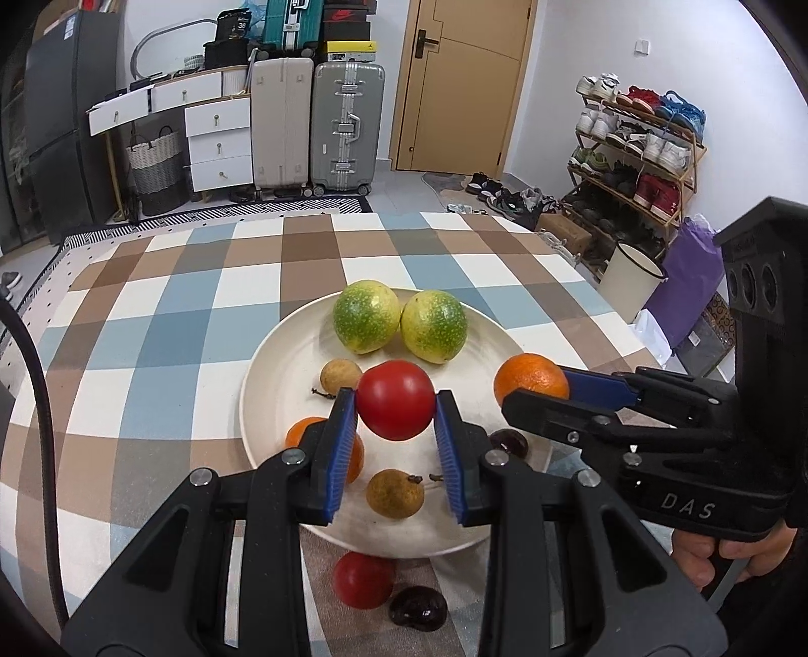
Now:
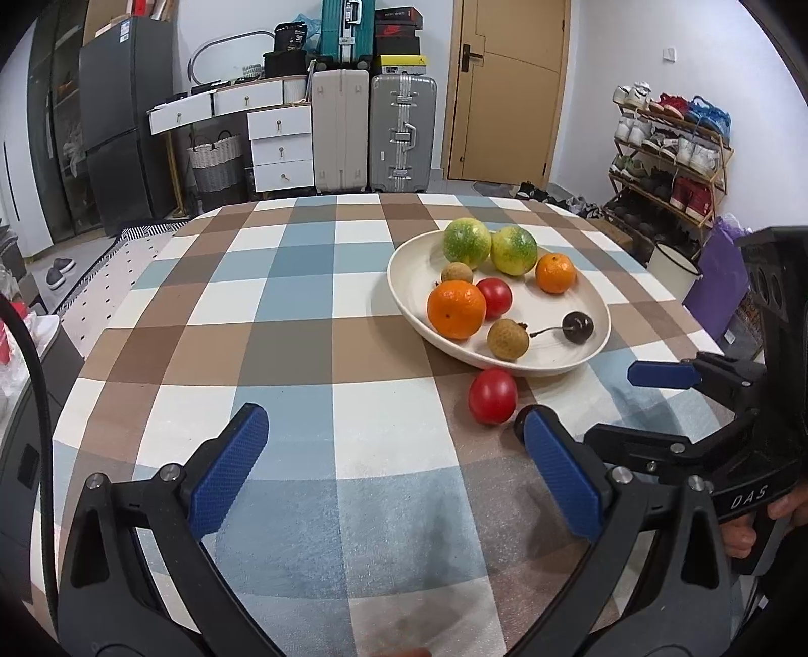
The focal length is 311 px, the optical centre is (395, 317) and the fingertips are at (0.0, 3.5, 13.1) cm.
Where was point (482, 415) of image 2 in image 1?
[349, 601]
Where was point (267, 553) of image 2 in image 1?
out of view
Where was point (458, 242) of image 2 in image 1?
[350, 317]
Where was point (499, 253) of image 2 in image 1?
[410, 335]
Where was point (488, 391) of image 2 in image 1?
[355, 579]
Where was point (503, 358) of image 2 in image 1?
[388, 517]
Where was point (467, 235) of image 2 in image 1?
[361, 309]
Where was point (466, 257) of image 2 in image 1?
[361, 338]
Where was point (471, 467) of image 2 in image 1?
[342, 641]
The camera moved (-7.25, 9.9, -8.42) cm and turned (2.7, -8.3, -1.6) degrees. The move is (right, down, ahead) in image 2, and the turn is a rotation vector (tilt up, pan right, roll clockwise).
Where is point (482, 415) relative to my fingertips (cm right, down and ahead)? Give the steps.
In image 1: (349, 601)
Lens distortion: too large to triangulate
Depth ≈ 19.9 cm
Right of the camera ≈ 5.9 cm
Down from the camera ≈ 6.7 cm
Offset = (right, down, depth) − fingertips = (5.9, 6.7, 19.9) − (0.0, 3.5, 13.1) = (5.9, 3.2, 6.8) cm
Between the fingers? no
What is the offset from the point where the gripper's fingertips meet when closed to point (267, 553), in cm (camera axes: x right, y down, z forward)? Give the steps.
In image 1: out of view, so can't triangulate
Depth ≈ 13.0 cm
Right of the camera ≈ -7.4 cm
Down from the camera ≈ 13.7 cm
Offset = (right, down, depth) − fingertips = (-7.4, 13.7, 13.0) − (0.0, 3.5, 13.1) = (-7.4, 10.2, -0.1) cm
Between the fingers? no
